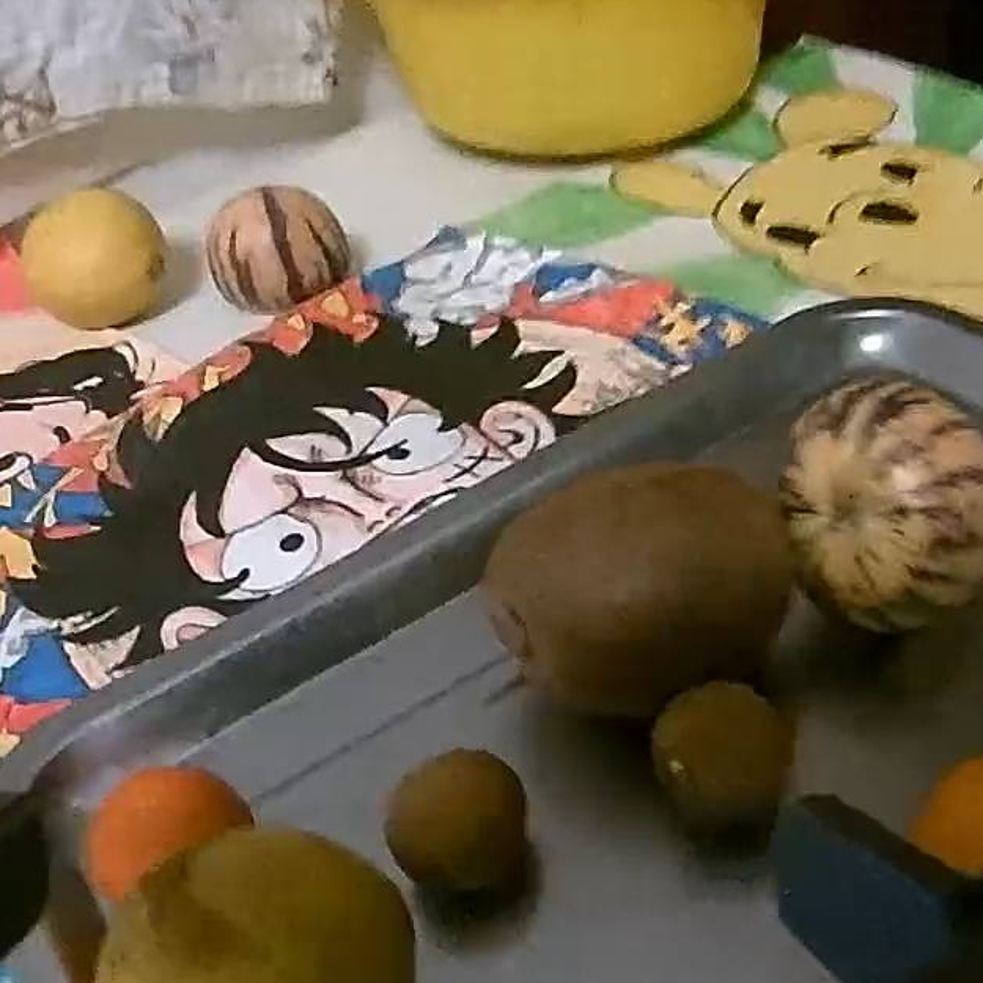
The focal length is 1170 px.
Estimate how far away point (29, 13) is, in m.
0.427
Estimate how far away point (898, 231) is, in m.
0.417
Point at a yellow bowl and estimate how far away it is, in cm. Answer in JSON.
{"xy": [606, 60], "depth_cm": 44.6}
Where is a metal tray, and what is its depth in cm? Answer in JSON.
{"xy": [326, 692], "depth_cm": 27.0}
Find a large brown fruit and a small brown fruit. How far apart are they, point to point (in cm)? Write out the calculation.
Large brown fruit: at (640, 585), depth ~ 22.3 cm
Small brown fruit: at (458, 834), depth ~ 21.1 cm
Offset in the image plane ~ 5.8 cm
Depth offset = 22.3 - 21.1 = 1.2 cm
Distance = sqrt(offset in the image plane**2 + depth offset**2) = sqrt(5.8**2 + 1.2**2) = 5.9 cm
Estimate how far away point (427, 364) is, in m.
0.385
